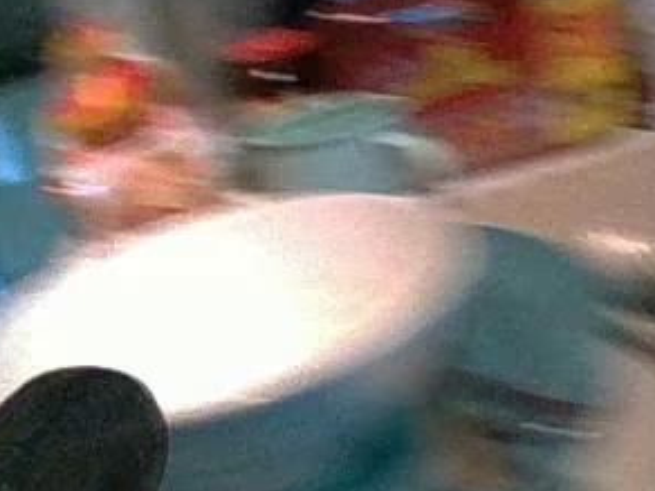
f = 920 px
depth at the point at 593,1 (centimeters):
55.0
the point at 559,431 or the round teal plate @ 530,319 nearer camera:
point at 559,431
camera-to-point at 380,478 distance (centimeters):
25.2
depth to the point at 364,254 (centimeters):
32.5
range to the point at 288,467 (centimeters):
23.9
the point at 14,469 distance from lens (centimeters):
7.1
